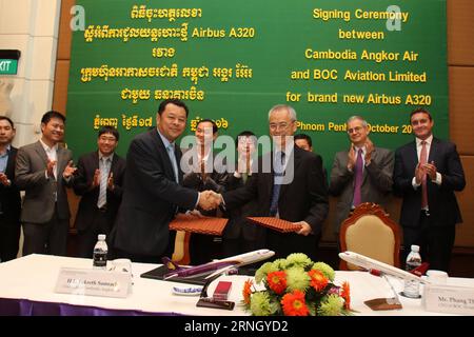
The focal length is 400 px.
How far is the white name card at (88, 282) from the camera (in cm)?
141.2
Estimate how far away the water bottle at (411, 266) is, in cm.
156.2
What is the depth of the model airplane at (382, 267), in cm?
143.0
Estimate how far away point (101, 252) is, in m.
1.73
